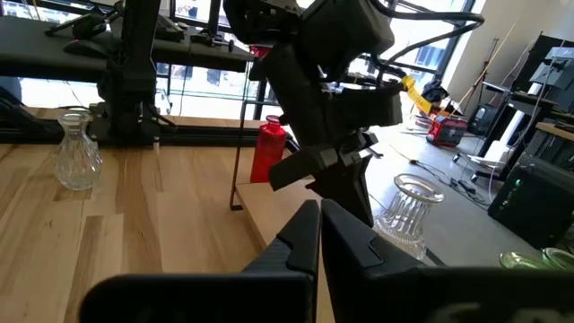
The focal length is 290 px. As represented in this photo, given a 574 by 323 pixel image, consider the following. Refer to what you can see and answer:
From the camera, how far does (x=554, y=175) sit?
93.07 inches

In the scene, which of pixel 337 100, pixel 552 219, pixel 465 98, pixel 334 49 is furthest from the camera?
pixel 465 98

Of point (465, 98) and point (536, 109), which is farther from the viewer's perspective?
point (465, 98)

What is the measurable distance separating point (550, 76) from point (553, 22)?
2.324 meters

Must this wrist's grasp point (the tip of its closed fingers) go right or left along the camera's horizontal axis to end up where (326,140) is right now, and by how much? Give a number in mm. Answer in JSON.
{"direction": "right", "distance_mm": 22}

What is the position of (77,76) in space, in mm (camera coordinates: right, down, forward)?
(-609, -240, 816)

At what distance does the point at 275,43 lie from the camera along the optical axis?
306mm

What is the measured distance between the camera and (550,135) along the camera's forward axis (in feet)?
8.445

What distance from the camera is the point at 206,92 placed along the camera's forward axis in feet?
11.182

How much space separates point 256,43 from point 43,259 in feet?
1.104

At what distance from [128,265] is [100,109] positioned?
45.7cm

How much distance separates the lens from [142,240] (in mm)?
379

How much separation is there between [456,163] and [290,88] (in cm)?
400.5

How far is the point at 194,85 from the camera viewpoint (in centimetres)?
334.8

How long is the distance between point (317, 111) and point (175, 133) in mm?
470

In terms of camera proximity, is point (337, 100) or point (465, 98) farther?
point (465, 98)

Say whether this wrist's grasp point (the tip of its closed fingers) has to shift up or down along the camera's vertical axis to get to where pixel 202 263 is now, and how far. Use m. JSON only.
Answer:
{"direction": "down", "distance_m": 0.110}

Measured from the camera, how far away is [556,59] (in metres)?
2.880

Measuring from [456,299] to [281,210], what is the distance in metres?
0.402

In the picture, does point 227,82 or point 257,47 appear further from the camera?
point 227,82

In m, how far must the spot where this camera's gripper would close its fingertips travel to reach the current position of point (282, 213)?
0.321

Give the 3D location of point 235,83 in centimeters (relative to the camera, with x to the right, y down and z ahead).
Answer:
(-67.5, -91.4, 342.0)

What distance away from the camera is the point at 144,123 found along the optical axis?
1.974ft

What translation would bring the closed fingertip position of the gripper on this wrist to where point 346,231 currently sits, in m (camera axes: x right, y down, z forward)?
(0.004, 0.000, -0.032)

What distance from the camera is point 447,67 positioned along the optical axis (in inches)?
189.76

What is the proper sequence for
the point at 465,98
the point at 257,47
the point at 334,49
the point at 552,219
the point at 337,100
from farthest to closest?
1. the point at 465,98
2. the point at 552,219
3. the point at 257,47
4. the point at 337,100
5. the point at 334,49

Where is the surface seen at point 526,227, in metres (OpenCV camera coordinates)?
(1.943, 0.548, 2.407)
